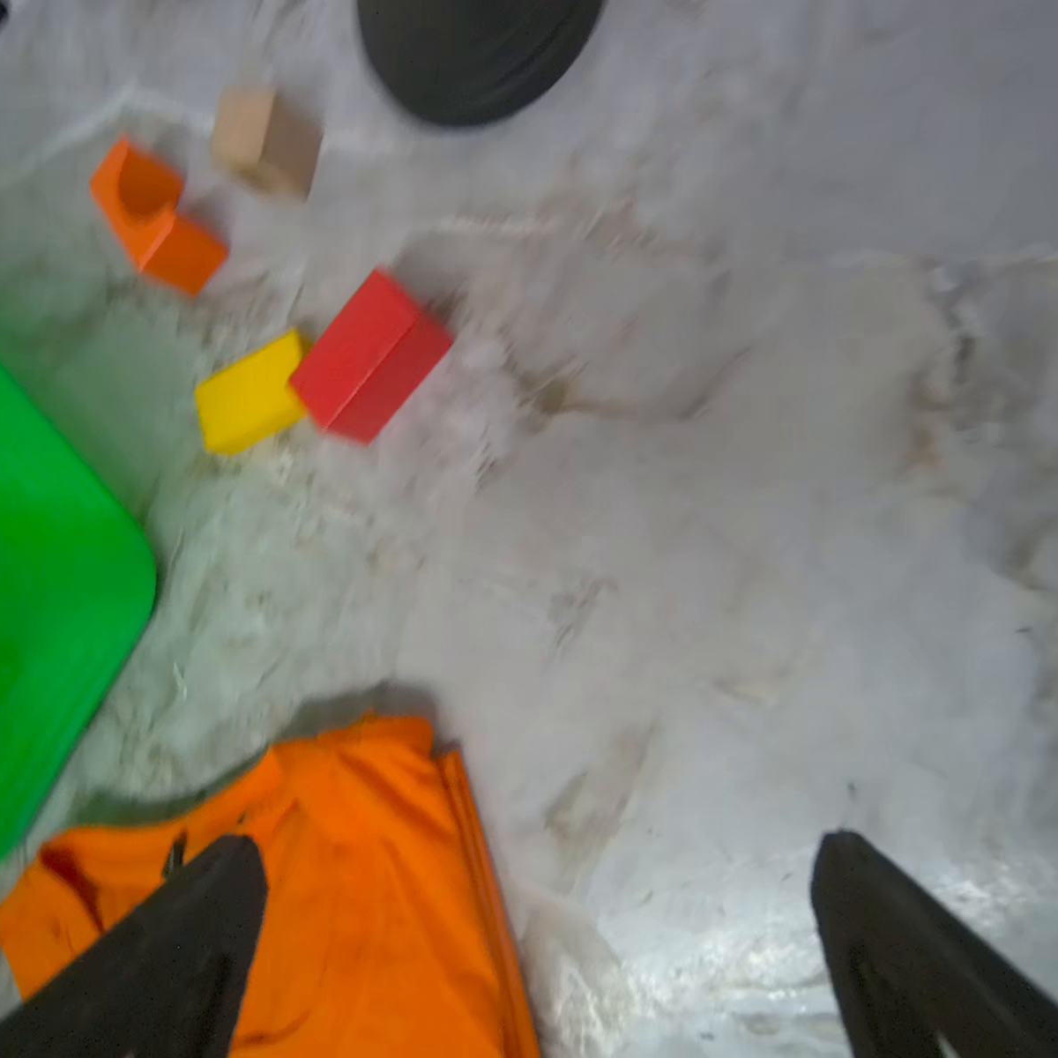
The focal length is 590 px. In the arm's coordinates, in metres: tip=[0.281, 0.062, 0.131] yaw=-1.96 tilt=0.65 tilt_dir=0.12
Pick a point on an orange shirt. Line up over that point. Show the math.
Orange shirt: pixel (386, 964)
Going straight down, the gripper lands at: (665, 716)
Offset right in the image ≈ -0.099 m
Offset up in the image ≈ -0.087 m
Image right, in the arm's axes = (cos(yaw), sin(yaw)) = (cos(-1.96), sin(-1.96)) = (-0.379, -0.925)
Image up, in the arm's axes = (-sin(yaw), cos(yaw)) = (0.925, -0.379)
Move = offset right · image right + offset up · image up = -0.099 · (-0.379, -0.925) + (-0.087) · (0.925, -0.379) = (-0.043, 0.125) m
Goal = tip + move = (0.281, 0.062) + (-0.043, 0.125) = (0.238, 0.187) m
Length of the move = √((-0.043)² + 0.125²) = 0.132 m
Lined up before moving (within 0.02 m)? 0.132 ≥ 0.02, so no
